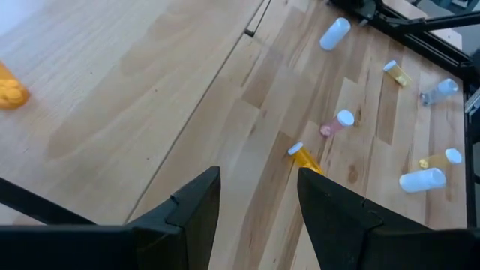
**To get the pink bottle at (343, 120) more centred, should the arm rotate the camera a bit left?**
no

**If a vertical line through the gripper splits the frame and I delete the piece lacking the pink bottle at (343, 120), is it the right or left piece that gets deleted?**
left

